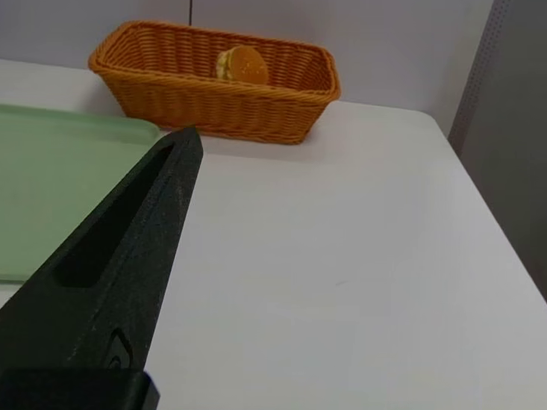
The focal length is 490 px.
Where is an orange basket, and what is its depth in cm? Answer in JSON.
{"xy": [154, 59], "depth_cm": 69.1}
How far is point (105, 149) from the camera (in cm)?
54.2
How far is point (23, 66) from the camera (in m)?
0.68
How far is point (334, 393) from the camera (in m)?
0.34
